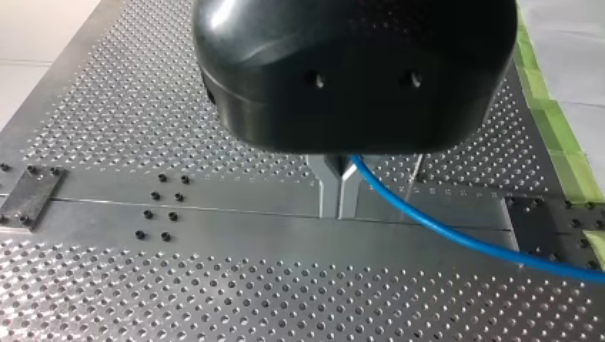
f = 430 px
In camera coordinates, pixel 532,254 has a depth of 51.0 cm.
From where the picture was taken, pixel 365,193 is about 56.8 cm away.
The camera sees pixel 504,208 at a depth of 55.3 cm.
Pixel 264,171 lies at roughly 58.7 cm from the camera.
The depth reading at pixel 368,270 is 49.6 cm.
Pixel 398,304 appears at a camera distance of 46.6 cm.
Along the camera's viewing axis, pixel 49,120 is 64.2 cm out.
